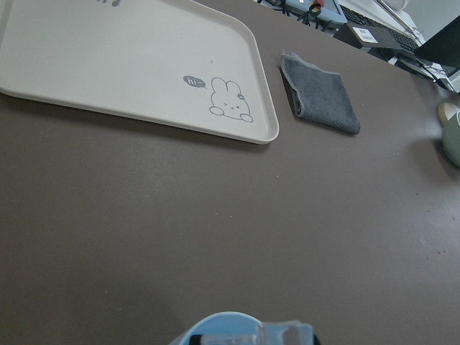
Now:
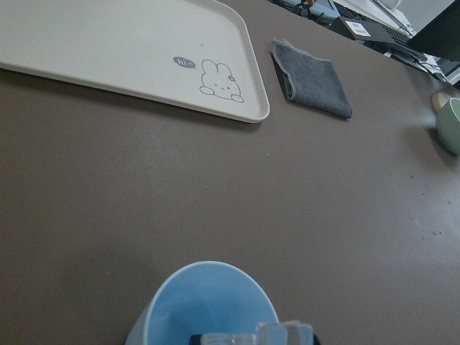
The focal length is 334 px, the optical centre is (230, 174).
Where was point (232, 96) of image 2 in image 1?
[241, 116]
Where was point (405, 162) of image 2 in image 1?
[411, 178]
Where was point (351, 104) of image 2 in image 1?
[359, 120]
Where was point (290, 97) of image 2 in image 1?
[299, 114]
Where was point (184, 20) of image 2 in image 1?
[193, 36]
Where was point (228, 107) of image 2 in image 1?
[238, 127]
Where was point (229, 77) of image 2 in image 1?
[239, 95]
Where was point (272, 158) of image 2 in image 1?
[280, 180]
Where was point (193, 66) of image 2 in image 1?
[203, 85]
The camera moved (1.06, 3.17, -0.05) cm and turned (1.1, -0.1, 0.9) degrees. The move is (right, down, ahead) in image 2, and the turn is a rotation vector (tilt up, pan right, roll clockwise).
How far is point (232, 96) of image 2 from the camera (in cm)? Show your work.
Match in image 1: (241, 116)
Lens distortion: small
With the camera's turn undone = (241, 116) rotated by (-1.1, 0.1, -0.9) degrees = (241, 122)
Parallax in y = 122 - 96 = 26 px
Pixels from centre = 122 - 174 = -52 px
Depth = (focal length * move down - pixels from centre * move ahead) / parallax = (334 * 3.17 - (-52) * (-0.05)) / 26 = (1058.78 - 2.6) / 26 = 1056.18 / 26 = 40.6 cm
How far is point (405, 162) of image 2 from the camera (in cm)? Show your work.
Match in image 1: (411, 178)
Lens distortion: small
With the camera's turn undone = (411, 178) rotated by (-1.1, 0.1, -0.9) degrees = (412, 182)
Parallax in y = 182 - 162 = 20 px
Pixels from centre = 182 - 174 = 8 px
Depth = (focal length * move down - pixels from centre * move ahead) / parallax = (334 * 3.17 - 8 * (-0.05)) / 20 = (1058.78 - (-0.4)) / 20 = 1059.18 / 20 = 53.0 cm
